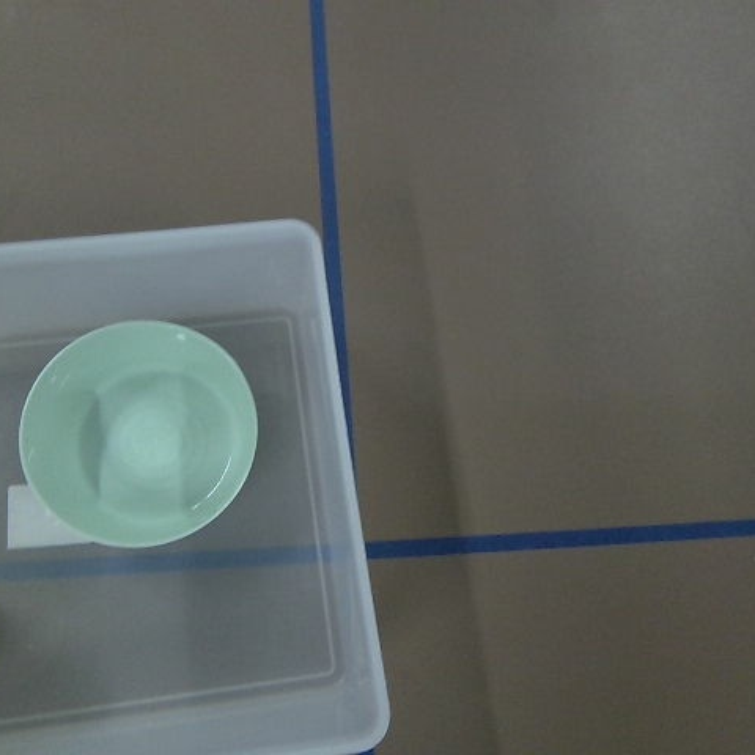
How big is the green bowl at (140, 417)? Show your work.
Real size ~ 12.2 cm
Edge pixels: (19, 434), (257, 434)
Size in the image = 257 - 19 = 238 px
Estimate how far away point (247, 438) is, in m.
0.40
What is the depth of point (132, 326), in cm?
39.2
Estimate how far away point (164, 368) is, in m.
0.43
